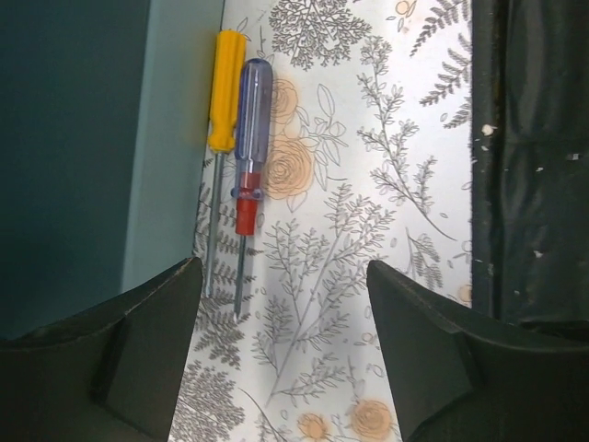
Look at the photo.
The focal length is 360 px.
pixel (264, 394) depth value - 24 cm
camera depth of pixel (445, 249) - 22 cm
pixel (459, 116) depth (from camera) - 21 cm
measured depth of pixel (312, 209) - 23 cm
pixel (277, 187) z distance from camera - 23 cm
